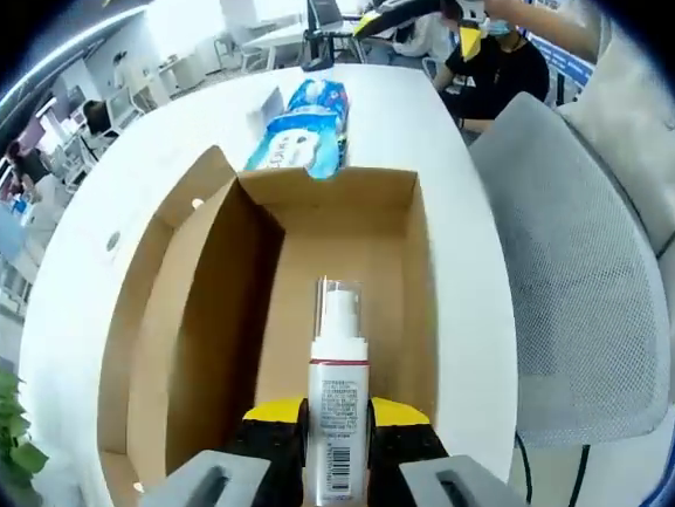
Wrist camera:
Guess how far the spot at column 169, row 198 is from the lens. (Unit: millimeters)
Around 233 millimeters.
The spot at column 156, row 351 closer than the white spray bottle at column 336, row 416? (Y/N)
N.
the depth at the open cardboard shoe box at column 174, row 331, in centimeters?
Around 13.3 centimeters.
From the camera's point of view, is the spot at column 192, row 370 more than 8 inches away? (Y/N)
N.
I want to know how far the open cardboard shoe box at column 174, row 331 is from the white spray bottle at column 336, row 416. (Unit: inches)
Around 4.7 inches.
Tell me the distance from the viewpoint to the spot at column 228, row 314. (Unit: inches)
Around 7.3 inches.
